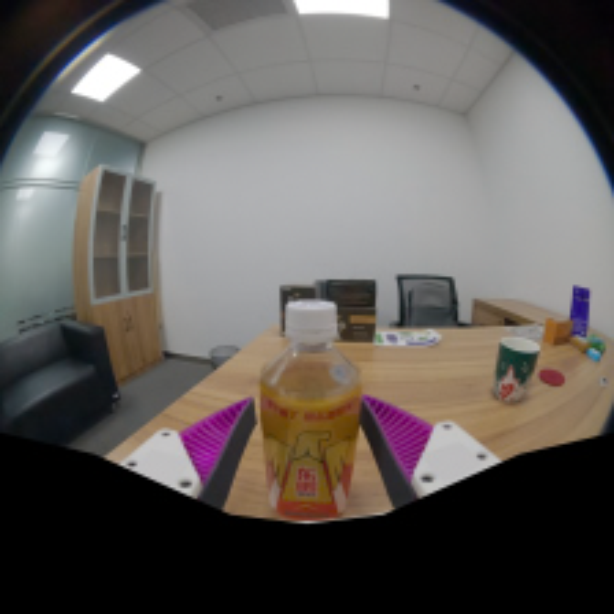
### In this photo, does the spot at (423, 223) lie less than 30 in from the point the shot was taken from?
No.

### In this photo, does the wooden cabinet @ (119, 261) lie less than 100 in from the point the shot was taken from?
Yes.

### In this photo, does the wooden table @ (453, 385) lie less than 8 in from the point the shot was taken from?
No.

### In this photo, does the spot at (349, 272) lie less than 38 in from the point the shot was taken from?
No.

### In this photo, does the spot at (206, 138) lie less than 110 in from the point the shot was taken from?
Yes.

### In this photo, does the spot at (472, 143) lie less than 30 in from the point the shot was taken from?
No.

